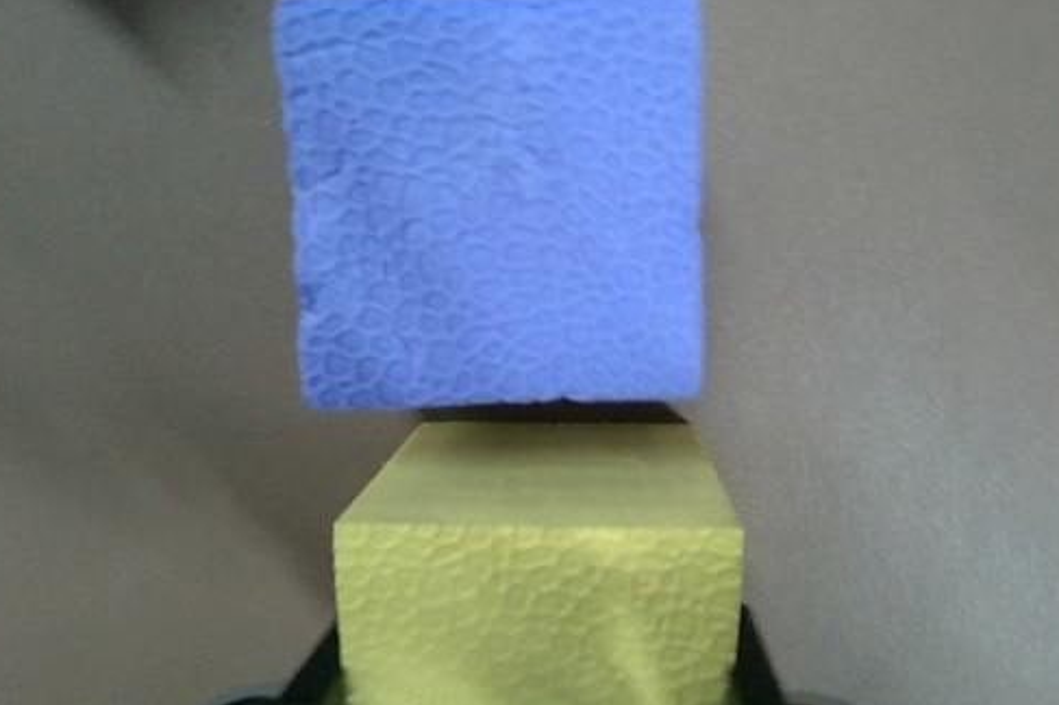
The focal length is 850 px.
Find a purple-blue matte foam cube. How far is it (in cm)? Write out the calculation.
Position in the image: (496, 144)
Edges: (296, 201), (698, 192)
Size in the image = √((698 − 296)² + (201 − 192)²) = 402 px
Actual size ≈ 5.6 cm
Depth = focal length × actual size / size in the image = 850 × 5.6 / 402 = 11.8 cm
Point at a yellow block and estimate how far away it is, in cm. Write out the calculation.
Position in the image: (540, 577)
Edges: (342, 641), (733, 641)
Size in the image = 733 − 342 = 391 px
Actual size ≈ 5.9 cm
Depth = focal length × actual size / size in the image = 850 × 5.9 / 391 = 12.8 cm
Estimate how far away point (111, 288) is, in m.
0.18
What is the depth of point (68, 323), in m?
0.18
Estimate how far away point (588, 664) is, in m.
0.13
